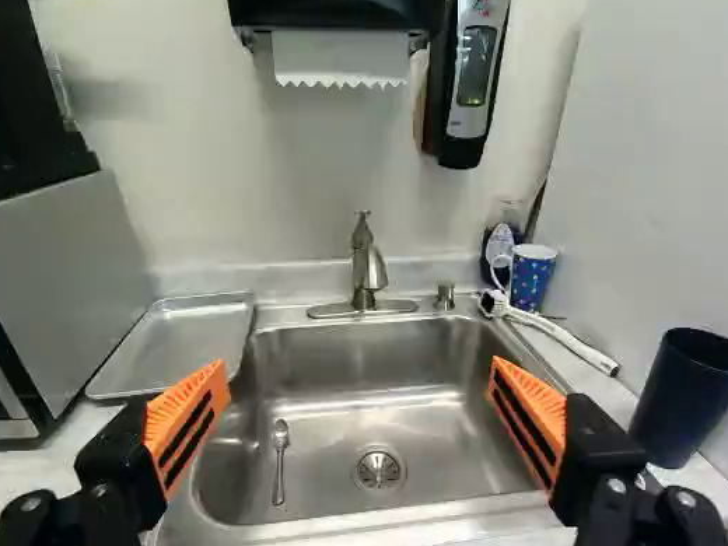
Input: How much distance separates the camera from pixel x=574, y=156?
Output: about 67.6 cm
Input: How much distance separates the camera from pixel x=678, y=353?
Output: about 37.4 cm
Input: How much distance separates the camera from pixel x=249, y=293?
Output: about 80.4 cm
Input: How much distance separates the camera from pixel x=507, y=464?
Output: about 62.2 cm
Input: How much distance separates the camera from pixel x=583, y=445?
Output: about 10.9 cm
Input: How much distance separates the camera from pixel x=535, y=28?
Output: about 68.1 cm
